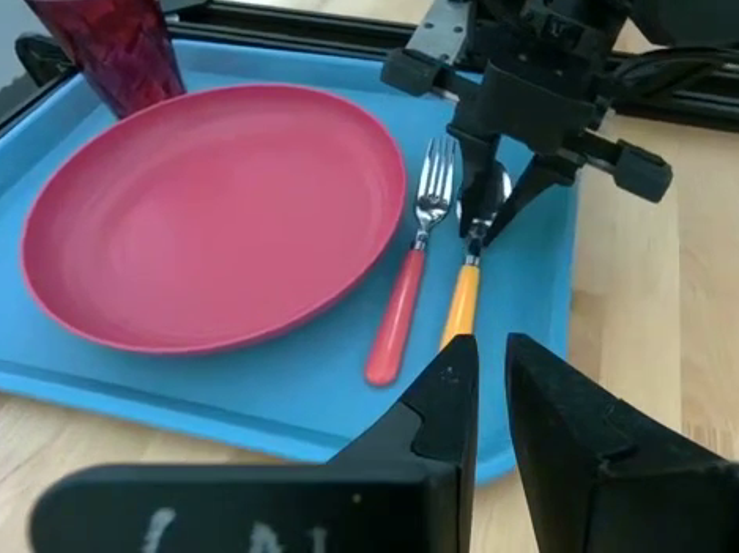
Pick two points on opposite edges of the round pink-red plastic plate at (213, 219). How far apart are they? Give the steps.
Physical size ≈ 24.4 cm
Edge pixels: (24, 267), (403, 172)
Size in pixels = √((403 − 24)² + (267 − 172)²) = 391 px
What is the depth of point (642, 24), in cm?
22.3
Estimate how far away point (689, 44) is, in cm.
22.4
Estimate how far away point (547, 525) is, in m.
0.078
